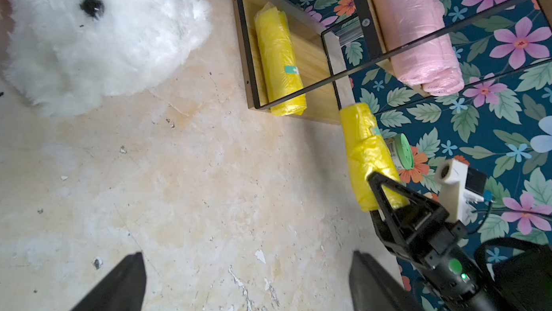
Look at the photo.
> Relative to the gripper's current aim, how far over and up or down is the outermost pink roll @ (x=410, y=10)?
right: 15.6 centimeters; up: 5.7 centimeters
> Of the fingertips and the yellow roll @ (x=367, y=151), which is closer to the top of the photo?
the yellow roll @ (x=367, y=151)
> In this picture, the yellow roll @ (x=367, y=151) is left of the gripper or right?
right
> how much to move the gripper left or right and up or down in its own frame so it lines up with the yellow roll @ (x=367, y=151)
right: 14.7 centimeters; down: 10.5 centimeters
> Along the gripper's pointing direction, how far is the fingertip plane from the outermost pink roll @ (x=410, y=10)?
21.7 centimeters
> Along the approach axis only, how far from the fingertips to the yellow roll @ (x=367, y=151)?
22.4 centimeters
